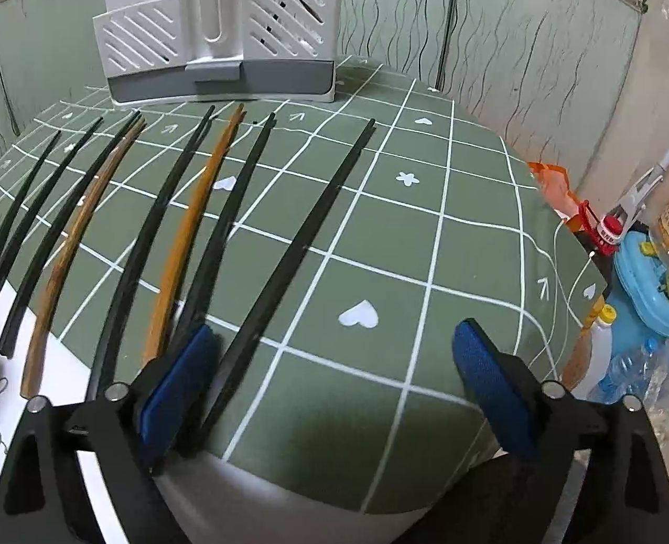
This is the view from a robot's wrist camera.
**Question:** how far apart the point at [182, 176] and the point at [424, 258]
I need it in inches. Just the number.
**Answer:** 5.9

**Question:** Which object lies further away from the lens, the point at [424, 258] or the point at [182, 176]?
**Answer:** point at [182, 176]

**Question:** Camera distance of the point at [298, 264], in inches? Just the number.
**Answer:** 5.7

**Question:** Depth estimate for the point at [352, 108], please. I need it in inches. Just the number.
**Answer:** 10.1

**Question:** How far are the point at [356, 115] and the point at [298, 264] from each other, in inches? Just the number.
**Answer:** 6.6

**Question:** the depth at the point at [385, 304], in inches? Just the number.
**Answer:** 5.3

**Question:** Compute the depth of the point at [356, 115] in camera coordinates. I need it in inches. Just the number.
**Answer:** 9.7

